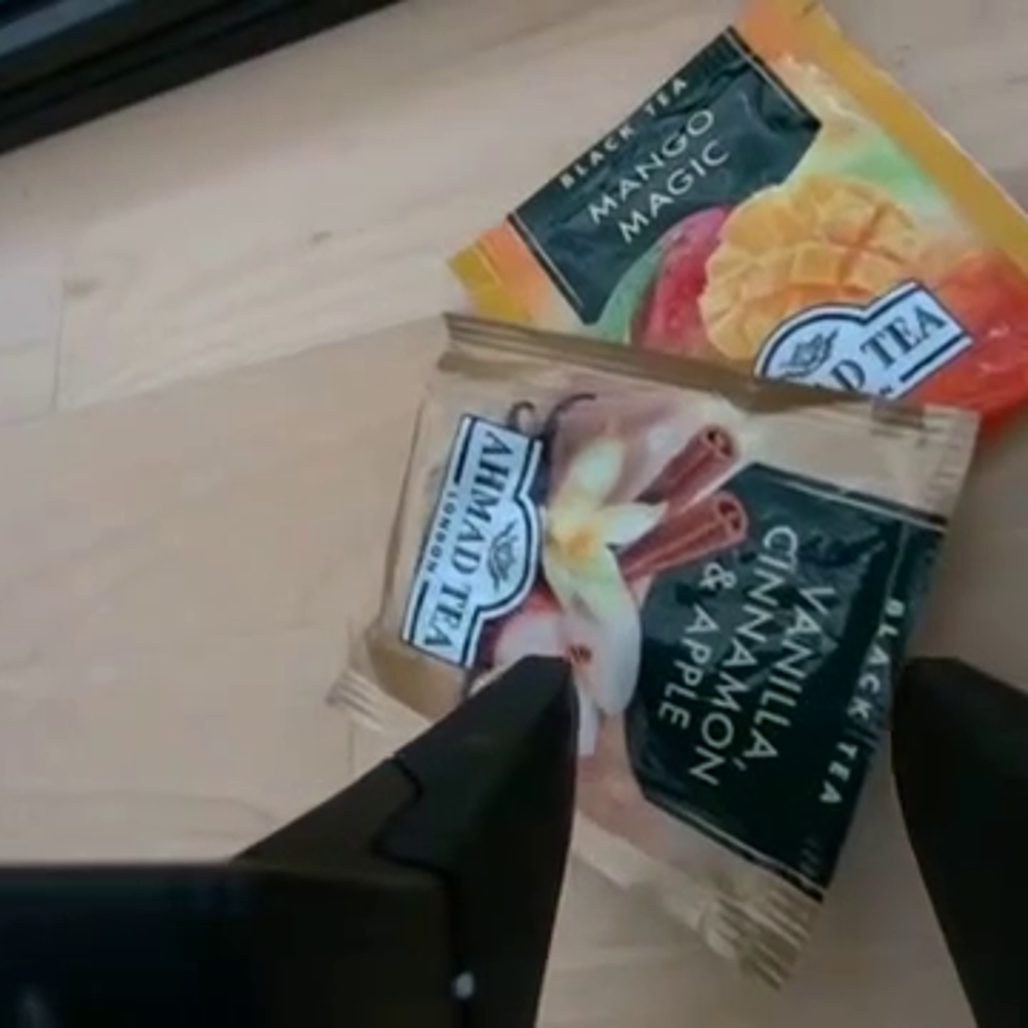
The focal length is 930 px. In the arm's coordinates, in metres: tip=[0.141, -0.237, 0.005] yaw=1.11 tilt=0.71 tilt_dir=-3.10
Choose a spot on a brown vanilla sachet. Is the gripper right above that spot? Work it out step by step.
Brown vanilla sachet: at (669, 618)
Going straight down, the gripper lands at: (732, 677)
Error right in the picture ≈ -0.004 m
Error up in the picture ≈ 0.007 m
Picture right, in the arm's axes = (cos(yaw), sin(yaw)) = (cos(1.11), sin(1.11)) = (0.445, 0.896)
Picture up, in the arm's axes = (-sin(yaw), cos(yaw)) = (-0.896, 0.445)
Move = error right * picture right + error up * picture up = -0.004 * (0.445, 0.896) + 0.007 * (-0.896, 0.445) = (-0.008, 0.000) m
New position = tip + move = (0.141, -0.237) + (-0.008, 0.000) = (0.133, -0.237) m
Length of the move = sqrt((-0.008)^2 + 0.000^2) = 0.008 m
Lined up (within 0.02 m)? 0.008 < 0.02, so yes
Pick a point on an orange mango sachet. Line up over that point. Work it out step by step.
Orange mango sachet: at (826, 212)
Going straight down, the gripper lands at: (732, 677)
Error right in the picture ≈ 0.014 m
Error up in the picture ≈ 0.057 m
Picture right, in the arm's axes = (cos(yaw), sin(yaw)) = (cos(1.11), sin(1.11)) = (0.445, 0.896)
Picture up, in the arm's axes = (-sin(yaw), cos(yaw)) = (-0.896, 0.445)
Move = error right * picture right + error up * picture up = 0.014 * (0.445, 0.896) + 0.057 * (-0.896, 0.445) = (-0.045, 0.038) m
New position = tip + move = (0.141, -0.237) + (-0.045, 0.038) = (0.096, -0.199) m
Length of the move = sqrt((-0.045)^2 + 0.038^2) = 0.059 m
Lined up already (within 0.02 m)? 0.059 >= 0.02, so no
